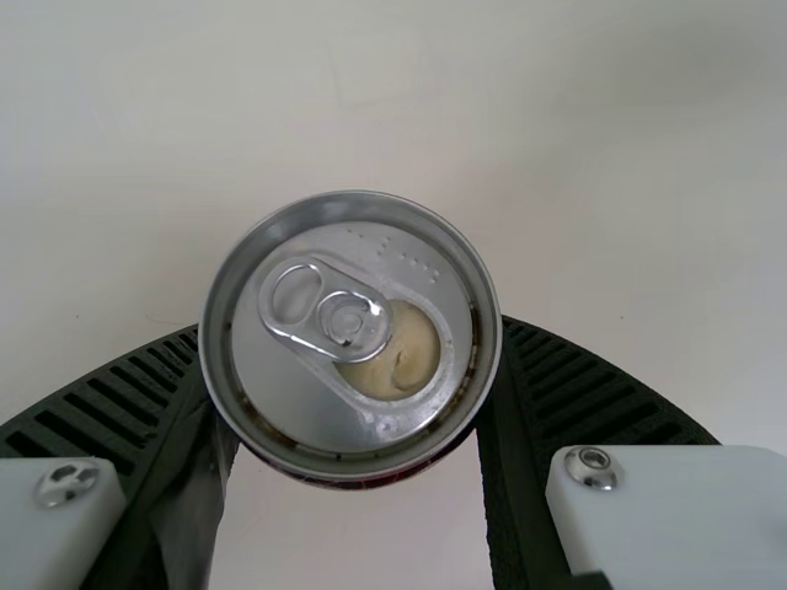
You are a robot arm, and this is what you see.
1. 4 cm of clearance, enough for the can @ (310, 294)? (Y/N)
N
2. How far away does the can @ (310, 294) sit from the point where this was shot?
10.3 cm
